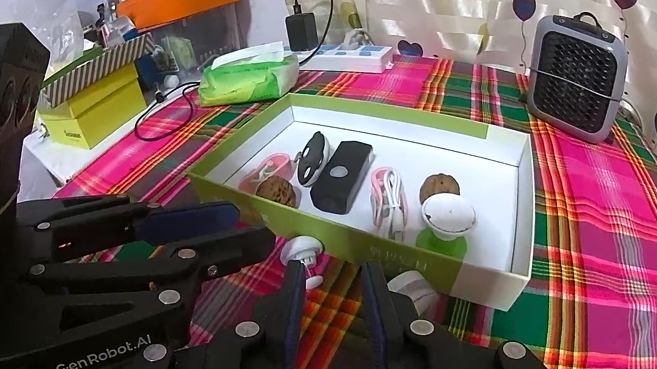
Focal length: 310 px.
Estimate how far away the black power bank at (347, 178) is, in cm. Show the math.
Physical size ≈ 3.0 cm
Opposite edges: (323, 168), (361, 184)
Apparent size = sqrt((361 - 323)^2 + (184 - 168)^2) = 41 px
Depth = focal length * physical size / apparent size = 310 * 3.0 / 41 = 22.7 cm
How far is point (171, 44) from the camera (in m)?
0.496
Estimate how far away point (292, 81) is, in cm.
39.7
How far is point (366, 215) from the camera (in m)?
0.217
